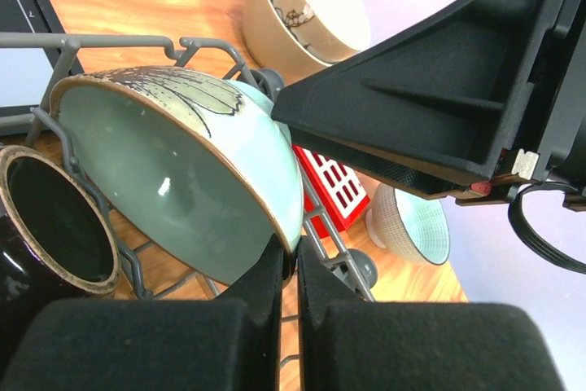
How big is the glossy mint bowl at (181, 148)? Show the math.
Physical span ≈ 8.7 cm
Edge pixels: (96, 73), (291, 252)
Apparent span = sqrt((291 - 96)^2 + (252 - 73)^2) = 265 px
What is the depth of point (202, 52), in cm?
30.5
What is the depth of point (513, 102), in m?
0.105
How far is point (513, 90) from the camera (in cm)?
10.5
